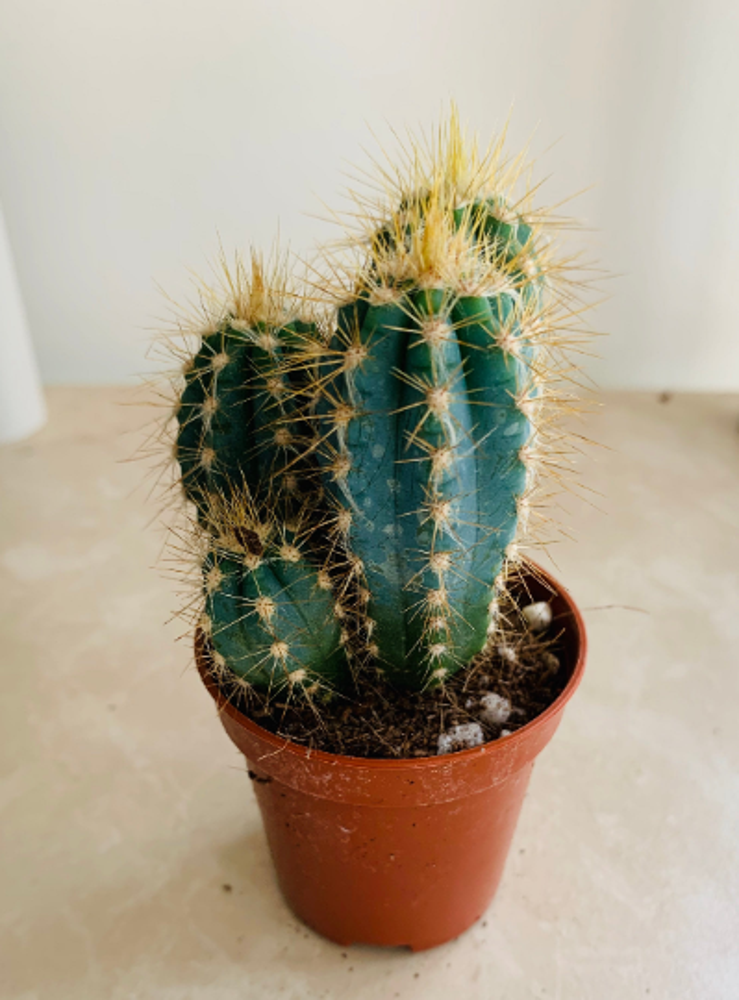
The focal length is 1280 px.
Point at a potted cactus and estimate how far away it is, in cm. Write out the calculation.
Pixel: (382, 536)
Endpoints: (367, 936), (412, 150)
Apparent size = √((412 - 367)² + (936 - 150)²) = 787 px
True size ≈ 16.9 cm
Depth = focal length · true size / apparent size = 1280 · 16.9 / 787 = 27.5 cm
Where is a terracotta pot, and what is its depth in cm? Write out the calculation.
Pixel: (397, 819)
Endpoints: (278, 878), (582, 671)
Apparent size = √((582 - 278)² + (878 - 671)²) = 368 px
True size ≈ 8.4 cm
Depth = focal length · true size / apparent size = 1280 · 8.4 / 368 = 29.2 cm
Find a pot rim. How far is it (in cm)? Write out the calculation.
Pixel: (438, 760)
Endpoints: (263, 741), (582, 671)
Apparent size = √((582 - 263)² + (741 - 671)²) = 327 px
True size ≈ 7.0 cm
Depth = focal length · true size / apparent size = 1280 · 7.0 / 327 = 27.4 cm
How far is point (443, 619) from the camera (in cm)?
27.8
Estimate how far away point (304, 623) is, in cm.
27.2
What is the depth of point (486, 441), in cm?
25.7
